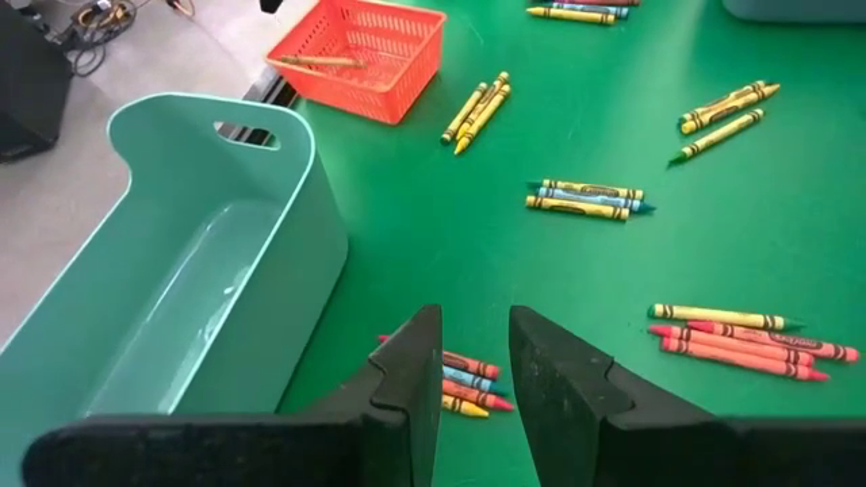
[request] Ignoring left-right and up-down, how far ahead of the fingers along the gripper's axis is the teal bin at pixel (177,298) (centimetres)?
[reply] 23.7
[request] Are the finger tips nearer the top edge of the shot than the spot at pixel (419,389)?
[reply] Yes
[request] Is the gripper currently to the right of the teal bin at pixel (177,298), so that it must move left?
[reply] Yes
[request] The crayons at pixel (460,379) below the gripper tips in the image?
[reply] Yes
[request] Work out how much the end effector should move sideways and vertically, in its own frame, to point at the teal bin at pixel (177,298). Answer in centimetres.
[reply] left 23.2 and down 11.2
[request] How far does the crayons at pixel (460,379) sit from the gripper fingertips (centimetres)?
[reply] 20.1
